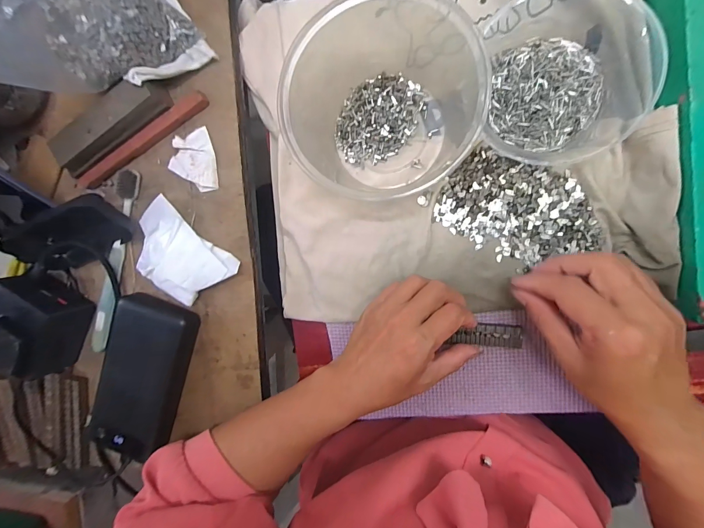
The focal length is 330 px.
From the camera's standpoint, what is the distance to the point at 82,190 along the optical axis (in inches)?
12.42

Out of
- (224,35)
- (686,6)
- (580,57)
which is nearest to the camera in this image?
(686,6)

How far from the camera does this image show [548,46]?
255 millimetres

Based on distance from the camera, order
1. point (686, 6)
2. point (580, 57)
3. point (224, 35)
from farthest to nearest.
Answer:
point (224, 35)
point (580, 57)
point (686, 6)

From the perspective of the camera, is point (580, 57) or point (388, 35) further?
point (388, 35)

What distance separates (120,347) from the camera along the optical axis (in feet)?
1.010

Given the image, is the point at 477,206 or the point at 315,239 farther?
the point at 315,239

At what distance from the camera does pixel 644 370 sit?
187 millimetres

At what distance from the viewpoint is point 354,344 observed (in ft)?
0.892

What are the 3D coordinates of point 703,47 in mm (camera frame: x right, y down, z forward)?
(221, -136, 206)

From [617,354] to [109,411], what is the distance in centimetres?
41.1

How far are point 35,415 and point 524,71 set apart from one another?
57.9cm

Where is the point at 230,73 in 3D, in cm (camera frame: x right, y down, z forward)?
(-10.6, -16.6, 28.4)

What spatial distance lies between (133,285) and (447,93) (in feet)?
1.135

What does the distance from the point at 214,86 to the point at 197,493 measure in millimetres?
338

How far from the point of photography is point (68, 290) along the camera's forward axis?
1.060 feet

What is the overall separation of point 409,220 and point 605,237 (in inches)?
6.04

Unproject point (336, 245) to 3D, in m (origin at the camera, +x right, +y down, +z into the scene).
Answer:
(-0.015, -0.017, 0.307)

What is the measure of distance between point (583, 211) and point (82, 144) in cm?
42.0

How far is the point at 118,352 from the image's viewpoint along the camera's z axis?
0.309m

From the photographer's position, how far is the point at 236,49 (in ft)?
0.951

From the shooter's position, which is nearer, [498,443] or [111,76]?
[111,76]

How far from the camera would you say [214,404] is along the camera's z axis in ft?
1.068
